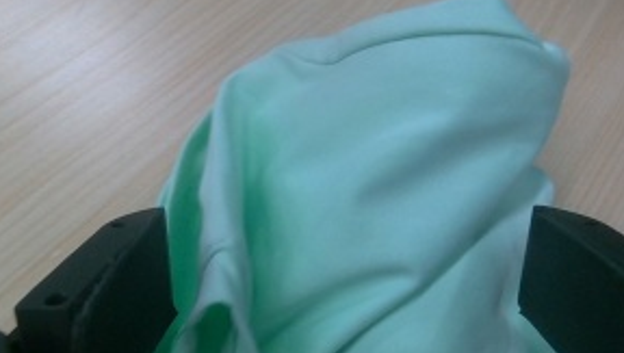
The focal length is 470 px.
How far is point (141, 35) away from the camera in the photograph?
0.733ft

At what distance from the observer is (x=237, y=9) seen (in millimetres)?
231

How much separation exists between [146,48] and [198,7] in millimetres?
35

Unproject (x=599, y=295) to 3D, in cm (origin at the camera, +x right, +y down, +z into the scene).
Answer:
(4.5, 1.9, 7.4)

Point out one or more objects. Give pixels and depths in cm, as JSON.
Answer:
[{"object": "mint-green cloth", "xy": [371, 226], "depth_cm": 8.4}]

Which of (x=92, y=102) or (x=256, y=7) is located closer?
(x=92, y=102)

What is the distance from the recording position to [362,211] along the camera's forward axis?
0.085 m

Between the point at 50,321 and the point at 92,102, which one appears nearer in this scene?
the point at 50,321

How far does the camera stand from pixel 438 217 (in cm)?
8.5

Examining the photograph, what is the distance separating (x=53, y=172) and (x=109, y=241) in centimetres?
11.9

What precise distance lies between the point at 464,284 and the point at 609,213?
0.323ft

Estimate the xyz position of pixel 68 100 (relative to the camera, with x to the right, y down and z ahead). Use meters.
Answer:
(-0.105, -0.033, 0.201)

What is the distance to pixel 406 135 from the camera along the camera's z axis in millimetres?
87

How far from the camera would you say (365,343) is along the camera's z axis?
0.311 feet

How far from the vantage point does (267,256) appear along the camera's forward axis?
90 millimetres

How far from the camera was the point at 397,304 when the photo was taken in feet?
0.314

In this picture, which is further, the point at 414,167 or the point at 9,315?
the point at 9,315

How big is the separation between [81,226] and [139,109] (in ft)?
0.185
